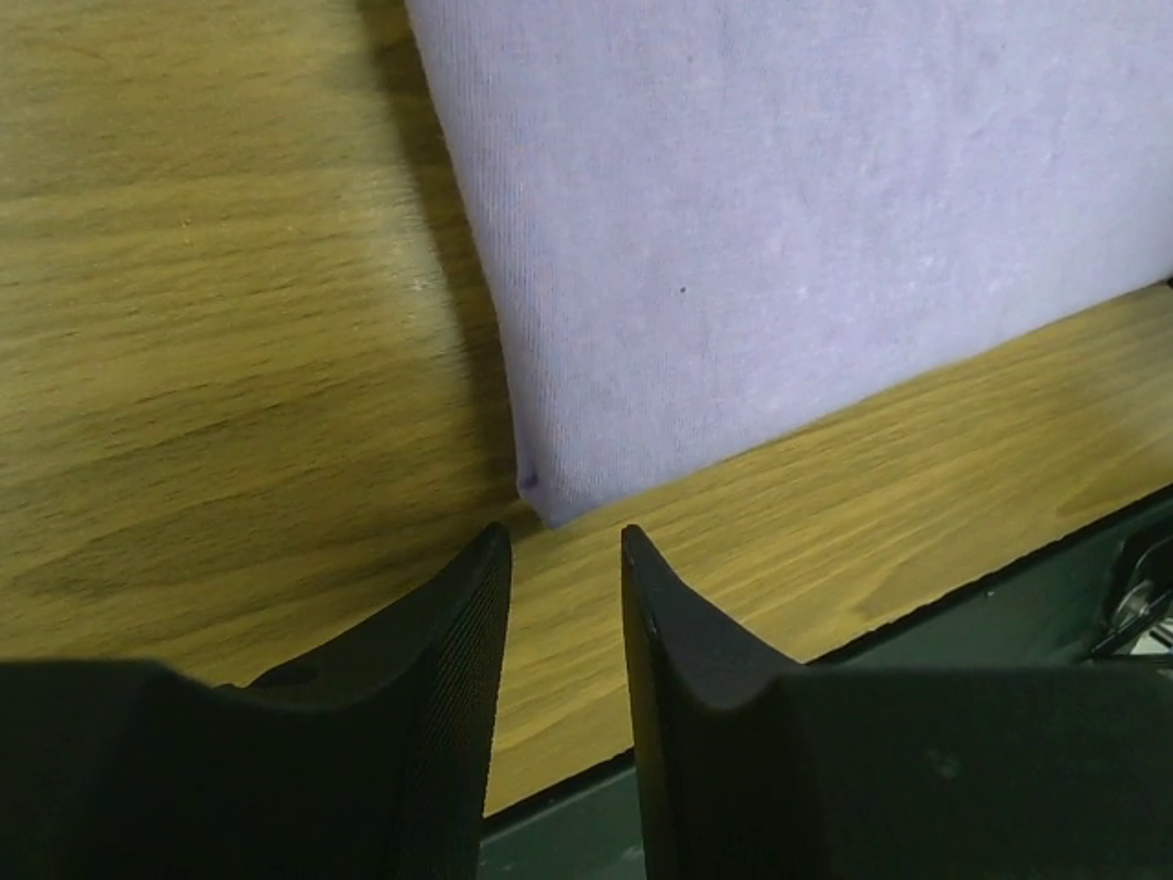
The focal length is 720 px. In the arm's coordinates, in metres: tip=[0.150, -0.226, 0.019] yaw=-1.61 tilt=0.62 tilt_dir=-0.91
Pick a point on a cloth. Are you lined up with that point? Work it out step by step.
Cloth: at (752, 211)
Where the gripper would land if lowered straight down: (540, 516)
Gap right in the picture: about 0.037 m
Gap up in the picture: about 0.063 m
Picture right, in the arm's axes = (cos(yaw), sin(yaw)) = (cos(-1.61), sin(-1.61)) = (-0.039, -0.999)
Picture up, in the arm's axes = (-sin(yaw), cos(yaw)) = (0.999, -0.039)
Move = gap right * picture right + gap up * picture up = 0.037 * (-0.039, -0.999) + 0.063 * (0.999, -0.039) = (0.061, -0.039) m
New position = tip + move = (0.150, -0.226) + (0.061, -0.039) = (0.211, -0.265) m
Distance to move = sqrt(0.061^2 + (-0.039)^2) = 0.072 m
Lined up (within 0.02 m)? 0.072 >= 0.02, so no
